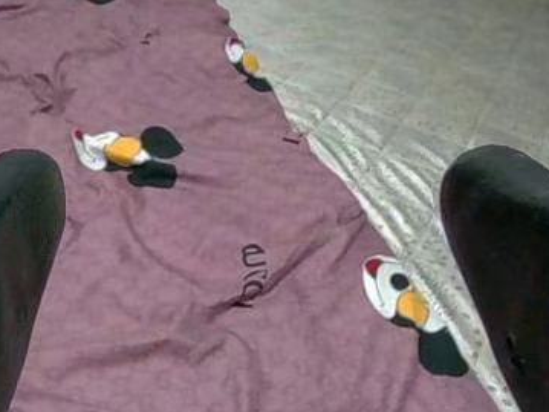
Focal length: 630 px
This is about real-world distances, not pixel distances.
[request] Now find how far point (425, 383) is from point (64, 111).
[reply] 48.4 cm
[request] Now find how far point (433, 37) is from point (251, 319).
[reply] 84.8 cm
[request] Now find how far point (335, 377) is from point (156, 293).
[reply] 16.1 cm
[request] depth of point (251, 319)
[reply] 53.6 cm
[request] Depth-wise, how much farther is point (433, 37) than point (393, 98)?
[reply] 24.0 cm
